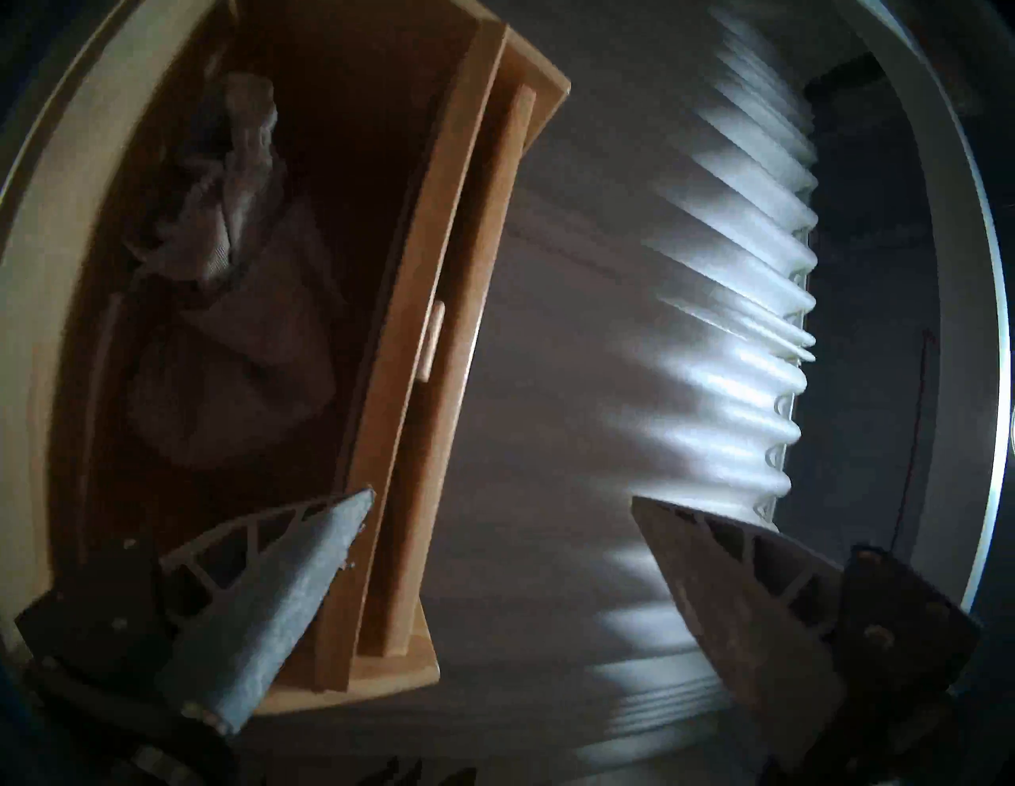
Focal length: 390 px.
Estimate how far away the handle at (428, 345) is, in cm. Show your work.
Real size: about 4.2 cm
Edges: (419, 382), (440, 301)
Size in pixels = sqrt((440 - 419)^2 + (382 - 301)^2) = 84 px
Distance from the camera = focal length * real size / size in pixels = 390 * 4.2 / 84 = 19.5 cm
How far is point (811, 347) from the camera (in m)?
1.66
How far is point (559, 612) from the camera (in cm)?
118.3
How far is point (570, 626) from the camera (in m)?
1.20
